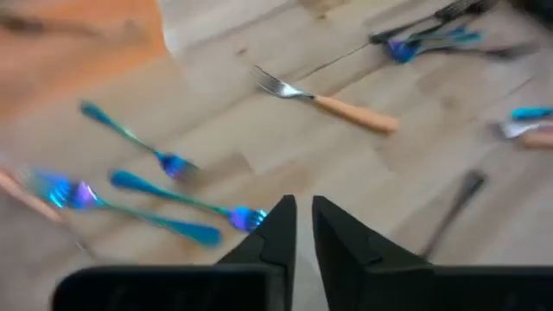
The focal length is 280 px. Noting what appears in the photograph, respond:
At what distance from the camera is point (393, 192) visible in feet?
1.073

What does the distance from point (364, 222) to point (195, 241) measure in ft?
0.597

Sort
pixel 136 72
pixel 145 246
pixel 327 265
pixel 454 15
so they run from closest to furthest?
pixel 327 265
pixel 145 246
pixel 136 72
pixel 454 15

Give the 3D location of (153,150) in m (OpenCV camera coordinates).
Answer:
(-0.146, -0.009, 0.325)

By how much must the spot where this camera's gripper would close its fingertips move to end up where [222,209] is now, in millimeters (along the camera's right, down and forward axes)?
(-71, 36, 193)

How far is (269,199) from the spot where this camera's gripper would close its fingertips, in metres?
0.205

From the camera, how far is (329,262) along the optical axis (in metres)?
0.080

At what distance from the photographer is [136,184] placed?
30.7cm

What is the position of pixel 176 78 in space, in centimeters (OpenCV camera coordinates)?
(-13.6, -10.6, 37.0)

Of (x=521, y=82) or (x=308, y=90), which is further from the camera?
(x=521, y=82)

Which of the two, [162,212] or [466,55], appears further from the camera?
[466,55]

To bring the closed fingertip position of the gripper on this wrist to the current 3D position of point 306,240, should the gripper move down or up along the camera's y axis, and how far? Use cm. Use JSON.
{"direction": "down", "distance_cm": 6.8}

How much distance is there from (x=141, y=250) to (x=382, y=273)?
11.30 inches

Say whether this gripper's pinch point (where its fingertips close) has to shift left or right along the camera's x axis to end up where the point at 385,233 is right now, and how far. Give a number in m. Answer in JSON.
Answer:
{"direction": "right", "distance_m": 0.107}

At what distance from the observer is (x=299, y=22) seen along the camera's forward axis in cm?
43.2

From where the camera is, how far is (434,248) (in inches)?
11.94

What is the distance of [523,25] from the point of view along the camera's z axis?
47.2 centimetres

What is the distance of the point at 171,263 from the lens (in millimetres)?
277

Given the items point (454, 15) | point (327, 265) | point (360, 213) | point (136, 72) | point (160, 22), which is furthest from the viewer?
point (454, 15)

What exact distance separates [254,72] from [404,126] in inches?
8.39

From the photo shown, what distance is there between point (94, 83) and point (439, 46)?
500 mm

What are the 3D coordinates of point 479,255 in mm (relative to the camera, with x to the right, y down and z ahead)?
(221, 107, 304)

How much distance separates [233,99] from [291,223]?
304 millimetres

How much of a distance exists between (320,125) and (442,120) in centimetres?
16.9

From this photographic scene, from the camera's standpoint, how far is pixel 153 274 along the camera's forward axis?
0.034 m

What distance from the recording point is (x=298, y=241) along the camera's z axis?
0.296 m

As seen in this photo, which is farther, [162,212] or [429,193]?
[429,193]
